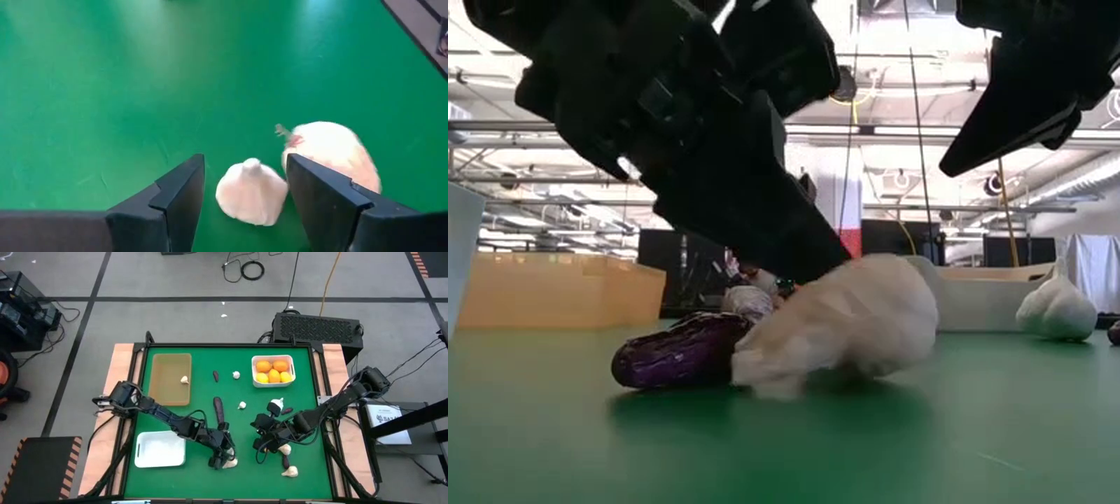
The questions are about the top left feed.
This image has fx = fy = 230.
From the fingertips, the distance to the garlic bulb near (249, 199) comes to 1.7 centimetres.
